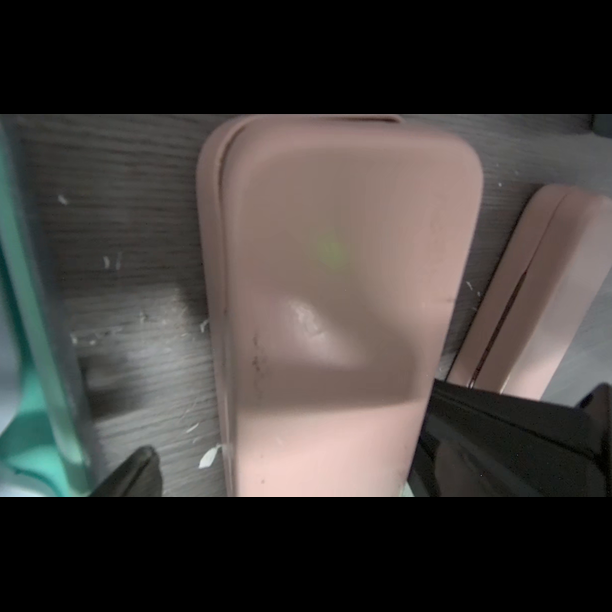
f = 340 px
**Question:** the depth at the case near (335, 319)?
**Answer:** ~0.080 m

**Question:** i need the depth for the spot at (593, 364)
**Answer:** ~0.402 m

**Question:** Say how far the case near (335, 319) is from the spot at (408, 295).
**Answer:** ~0.021 m

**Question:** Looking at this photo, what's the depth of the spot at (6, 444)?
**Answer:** ~0.087 m

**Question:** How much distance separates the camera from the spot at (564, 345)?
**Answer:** ~0.214 m

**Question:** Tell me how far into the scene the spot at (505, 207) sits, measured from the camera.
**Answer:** ~0.171 m

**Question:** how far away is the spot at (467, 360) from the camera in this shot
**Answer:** ~0.203 m

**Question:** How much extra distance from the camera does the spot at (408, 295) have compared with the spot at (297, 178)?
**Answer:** ~0.024 m

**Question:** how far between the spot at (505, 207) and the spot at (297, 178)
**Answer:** ~0.150 m

